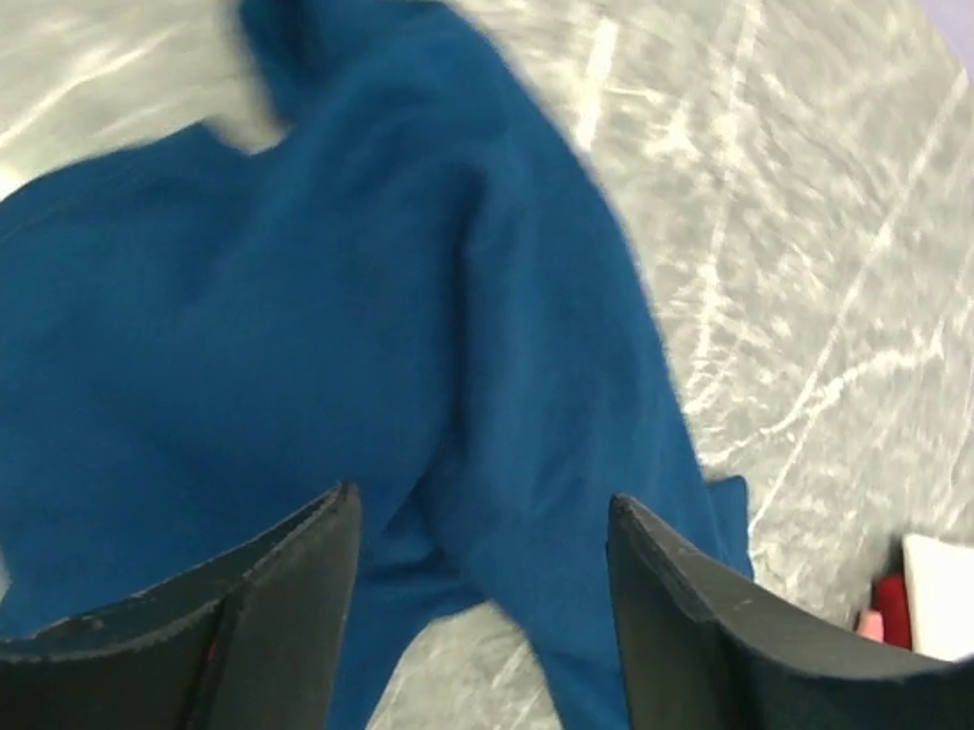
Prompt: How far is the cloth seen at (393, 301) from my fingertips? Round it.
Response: 0.13 metres

